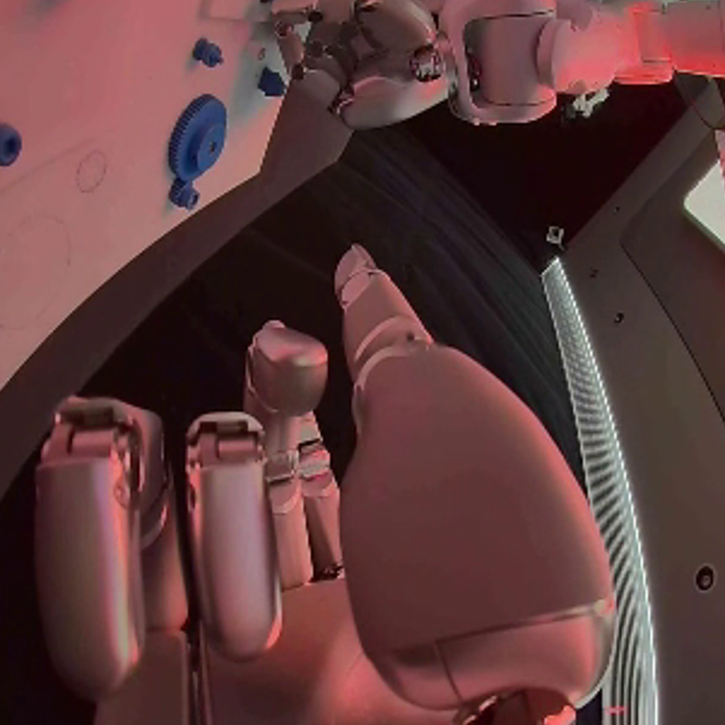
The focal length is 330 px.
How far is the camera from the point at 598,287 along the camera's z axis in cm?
192.0

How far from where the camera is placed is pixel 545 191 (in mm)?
2311

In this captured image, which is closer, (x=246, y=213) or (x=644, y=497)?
(x=246, y=213)

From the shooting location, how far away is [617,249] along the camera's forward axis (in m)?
1.90

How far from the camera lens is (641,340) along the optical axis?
1.43m

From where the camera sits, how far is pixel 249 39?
8.29 inches

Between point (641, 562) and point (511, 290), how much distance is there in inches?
56.68

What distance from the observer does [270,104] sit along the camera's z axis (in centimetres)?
31.2

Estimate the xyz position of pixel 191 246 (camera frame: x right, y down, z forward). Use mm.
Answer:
(-198, -110, 339)

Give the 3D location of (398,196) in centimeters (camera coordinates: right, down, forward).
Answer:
(18.2, -67.9, 157.2)

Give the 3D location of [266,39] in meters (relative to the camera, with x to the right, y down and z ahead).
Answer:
(-0.084, -0.229, 0.228)

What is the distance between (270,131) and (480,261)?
1702 mm

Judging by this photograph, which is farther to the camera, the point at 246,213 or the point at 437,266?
the point at 437,266

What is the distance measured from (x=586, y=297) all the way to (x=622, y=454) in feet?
3.57

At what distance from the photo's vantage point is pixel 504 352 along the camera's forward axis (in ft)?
4.74

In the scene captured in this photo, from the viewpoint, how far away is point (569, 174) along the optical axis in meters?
2.22

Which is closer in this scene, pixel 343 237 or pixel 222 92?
pixel 222 92

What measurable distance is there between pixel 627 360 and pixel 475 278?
0.96 m

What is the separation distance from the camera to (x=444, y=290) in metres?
1.36

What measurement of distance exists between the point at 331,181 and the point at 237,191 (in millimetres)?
941

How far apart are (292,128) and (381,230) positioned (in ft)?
2.98

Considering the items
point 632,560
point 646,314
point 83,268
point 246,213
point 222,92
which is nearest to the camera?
point 83,268

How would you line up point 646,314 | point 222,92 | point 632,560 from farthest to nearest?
point 646,314
point 632,560
point 222,92
